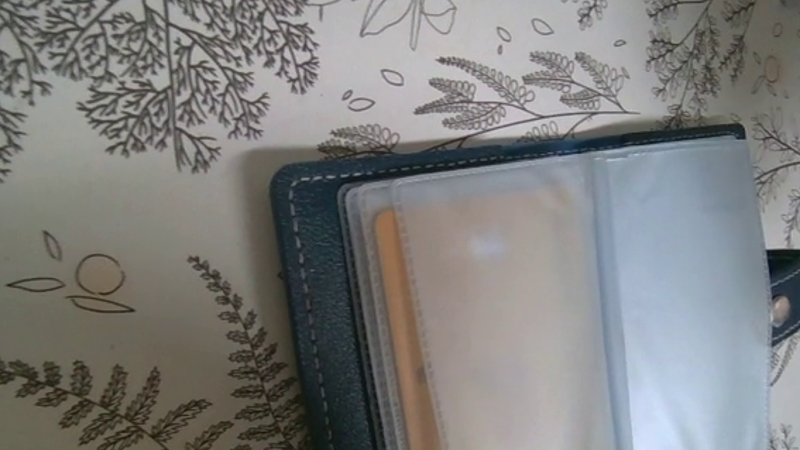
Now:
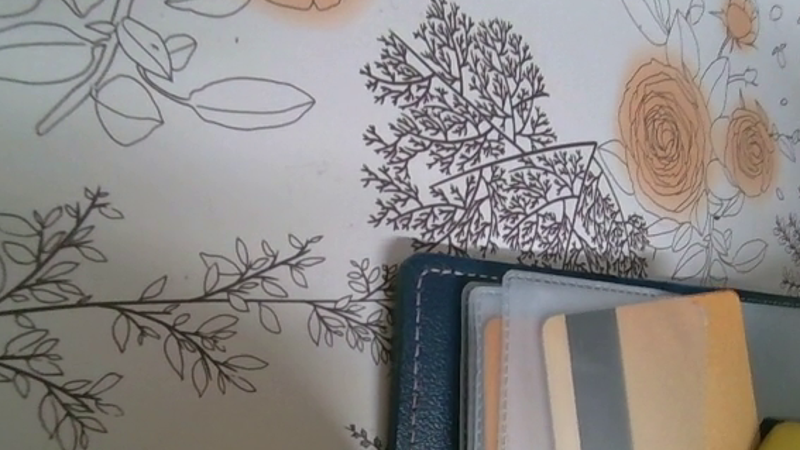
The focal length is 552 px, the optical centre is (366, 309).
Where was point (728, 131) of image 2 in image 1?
out of view
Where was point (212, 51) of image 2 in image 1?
out of view
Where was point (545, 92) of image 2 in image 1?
out of view
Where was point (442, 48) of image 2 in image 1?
out of view
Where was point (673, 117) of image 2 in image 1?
out of view
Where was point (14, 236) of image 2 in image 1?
out of view
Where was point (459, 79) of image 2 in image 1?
out of view
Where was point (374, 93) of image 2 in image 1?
out of view
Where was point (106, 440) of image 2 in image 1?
out of view
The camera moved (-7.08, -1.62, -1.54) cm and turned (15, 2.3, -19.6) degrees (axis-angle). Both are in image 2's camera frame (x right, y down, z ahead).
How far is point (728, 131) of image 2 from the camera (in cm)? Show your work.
Match in image 1: out of view, so can't triangulate
Depth ≈ 15.6 cm
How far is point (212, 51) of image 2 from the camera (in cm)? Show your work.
Match in image 1: out of view, so can't triangulate
Depth ≈ 8.3 cm
